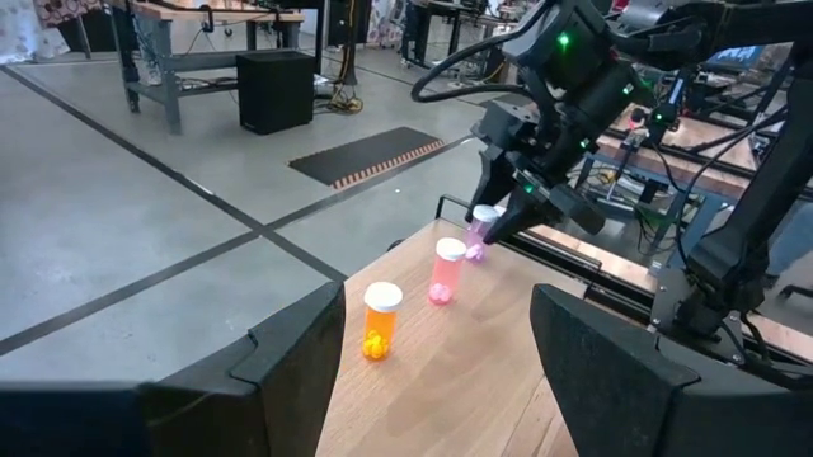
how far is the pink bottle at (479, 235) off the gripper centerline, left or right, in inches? For the pink bottle at (479, 235): 2.6 inches right.
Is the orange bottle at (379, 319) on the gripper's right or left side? The answer is left.
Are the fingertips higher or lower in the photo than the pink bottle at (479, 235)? In the photo, the fingertips appear lower than the pink bottle at (479, 235).
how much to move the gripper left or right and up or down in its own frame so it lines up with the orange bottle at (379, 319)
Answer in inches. To line the gripper up with the orange bottle at (379, 319) in its own frame, it should move 1.3 inches left and 4.4 inches down.
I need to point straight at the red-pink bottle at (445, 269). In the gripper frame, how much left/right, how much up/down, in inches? It's 0.9 inches right and 4.2 inches down in the gripper's frame.
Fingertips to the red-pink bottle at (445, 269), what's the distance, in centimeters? The gap is 27.3 centimeters.
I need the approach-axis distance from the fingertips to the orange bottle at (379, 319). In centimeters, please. Around 17.2 centimeters forward.
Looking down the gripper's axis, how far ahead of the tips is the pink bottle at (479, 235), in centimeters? 33.4 centimeters more.
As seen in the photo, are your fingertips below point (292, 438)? No.
